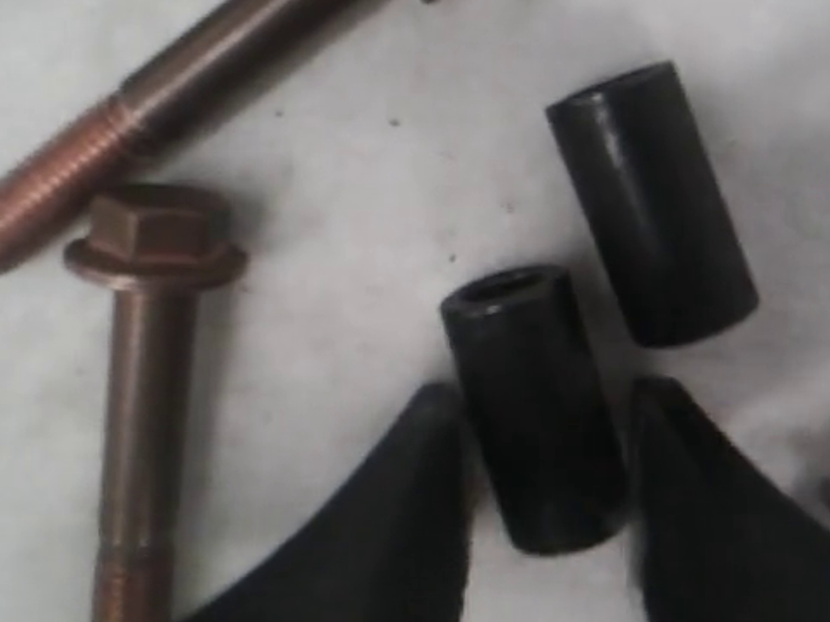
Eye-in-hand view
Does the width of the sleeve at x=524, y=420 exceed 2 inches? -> No
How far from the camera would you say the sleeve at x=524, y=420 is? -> Maybe 10 centimetres.
